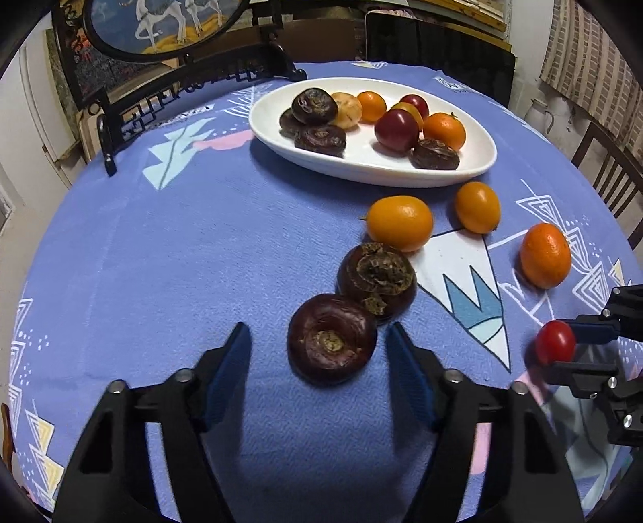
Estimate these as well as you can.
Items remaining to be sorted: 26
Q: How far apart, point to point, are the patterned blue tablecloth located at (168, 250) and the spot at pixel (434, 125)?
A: ~9.9 inches.
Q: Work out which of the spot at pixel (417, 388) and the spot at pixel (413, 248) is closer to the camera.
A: The spot at pixel (417, 388).
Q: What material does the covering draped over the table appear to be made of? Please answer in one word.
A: Fabric
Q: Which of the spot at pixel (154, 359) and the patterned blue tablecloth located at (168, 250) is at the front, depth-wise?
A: The spot at pixel (154, 359).
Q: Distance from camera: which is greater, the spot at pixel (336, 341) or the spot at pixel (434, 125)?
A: The spot at pixel (434, 125).
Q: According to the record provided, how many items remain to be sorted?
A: There are 26 items remaining to be sorted.
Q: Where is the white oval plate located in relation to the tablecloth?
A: The white oval plate is on top of the tablecloth.
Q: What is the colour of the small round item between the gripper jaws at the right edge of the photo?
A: Bright red
